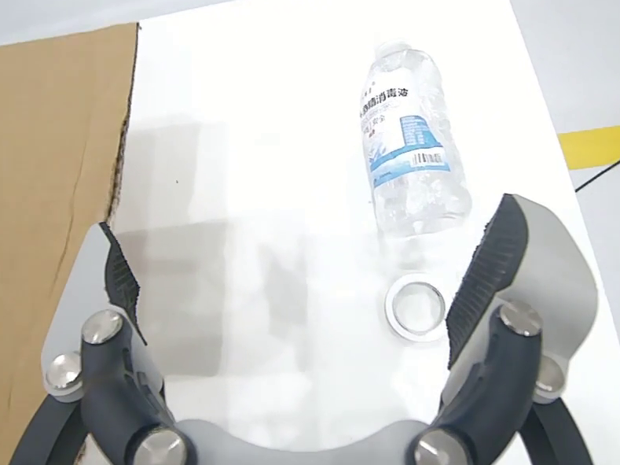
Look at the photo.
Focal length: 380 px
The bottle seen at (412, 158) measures 0.07 m across.
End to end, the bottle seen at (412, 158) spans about 0.16 m.
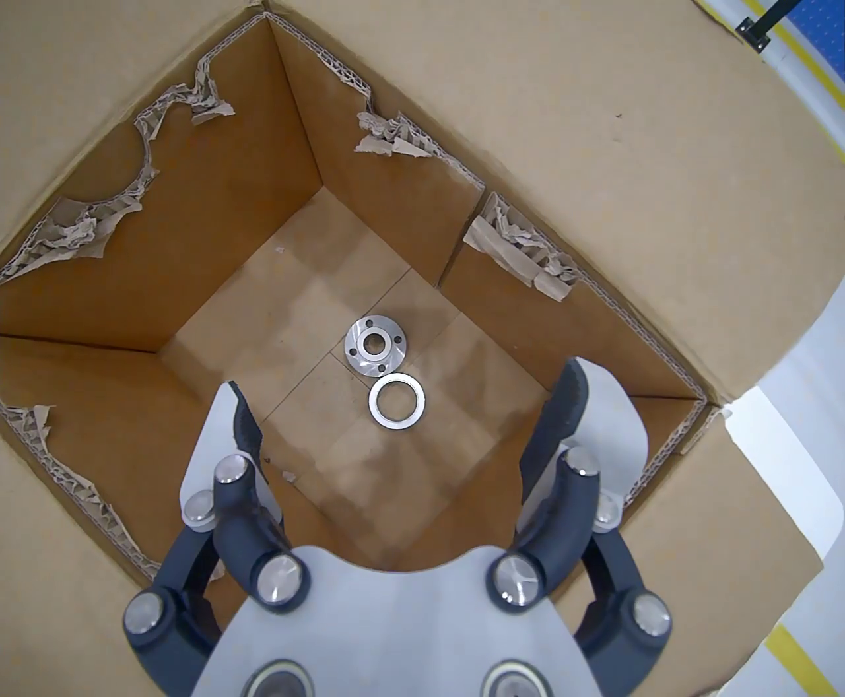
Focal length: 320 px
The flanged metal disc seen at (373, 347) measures 0.06 m across.
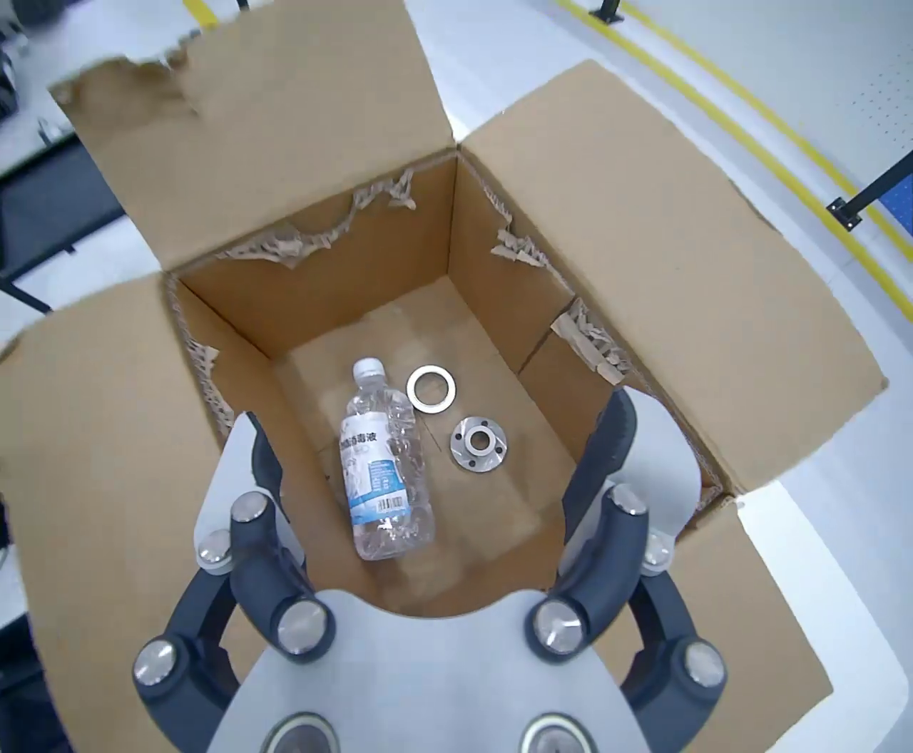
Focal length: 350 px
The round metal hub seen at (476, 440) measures 0.06 m across.
